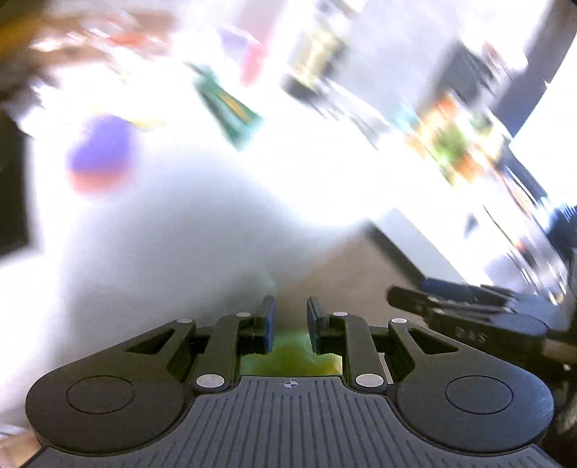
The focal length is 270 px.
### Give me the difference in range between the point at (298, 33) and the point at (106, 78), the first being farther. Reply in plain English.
Relative to the point at (106, 78), the point at (298, 33) is further back by 16.6 centimeters.

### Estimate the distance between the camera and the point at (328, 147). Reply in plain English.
In this image, the depth of the point at (328, 147) is roughly 37.4 centimeters.

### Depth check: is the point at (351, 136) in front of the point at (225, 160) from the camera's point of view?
no

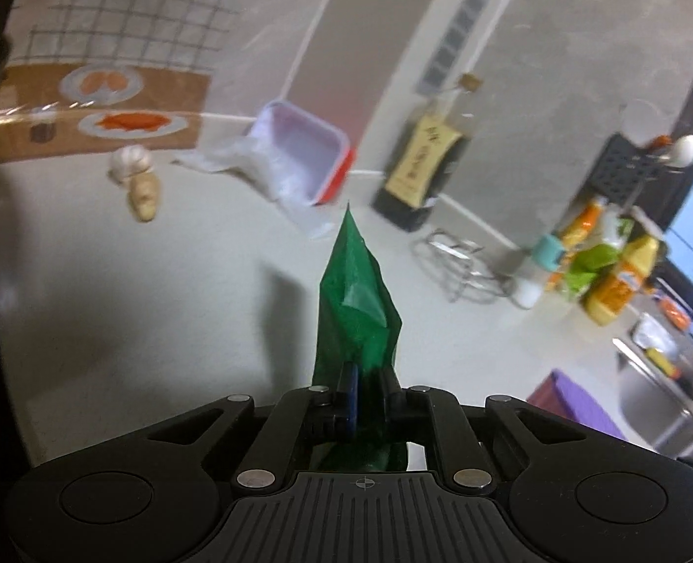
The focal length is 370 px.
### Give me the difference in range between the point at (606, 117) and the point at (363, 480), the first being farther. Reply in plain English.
Relative to the point at (363, 480), the point at (606, 117) is further back by 37.4 centimeters.

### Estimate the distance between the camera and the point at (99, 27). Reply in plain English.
In this image, the depth of the point at (99, 27) is roughly 28.2 centimeters.

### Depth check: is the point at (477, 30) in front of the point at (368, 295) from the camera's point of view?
no

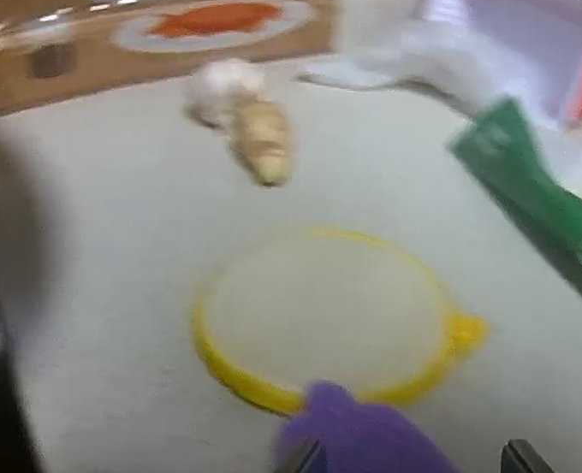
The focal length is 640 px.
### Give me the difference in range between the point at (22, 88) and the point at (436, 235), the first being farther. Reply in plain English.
Relative to the point at (436, 235), the point at (22, 88) is further back by 9.8 centimeters.

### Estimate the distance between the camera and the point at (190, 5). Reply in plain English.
In this image, the depth of the point at (190, 5) is roughly 47.5 centimeters.

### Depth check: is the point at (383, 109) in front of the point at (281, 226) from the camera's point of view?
no

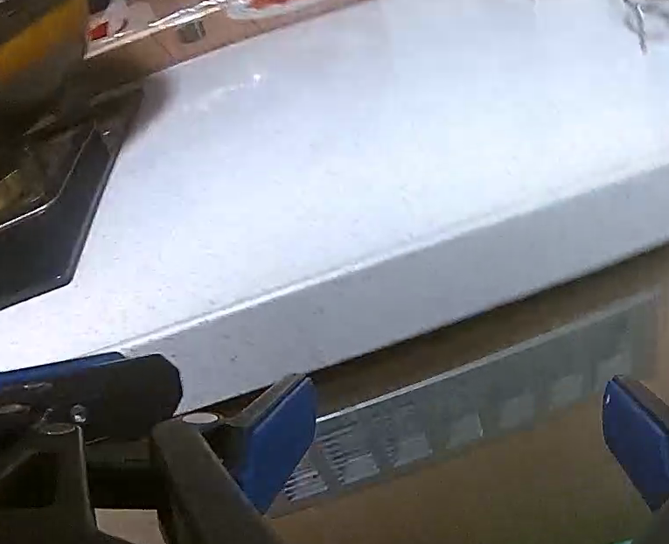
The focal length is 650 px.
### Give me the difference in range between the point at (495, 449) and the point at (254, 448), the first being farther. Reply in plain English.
Relative to the point at (254, 448), the point at (495, 449) is further back by 32.8 centimeters.

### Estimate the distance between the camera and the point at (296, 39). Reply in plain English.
In this image, the depth of the point at (296, 39) is roughly 73.5 centimeters.

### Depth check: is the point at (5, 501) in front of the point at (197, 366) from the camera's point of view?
yes

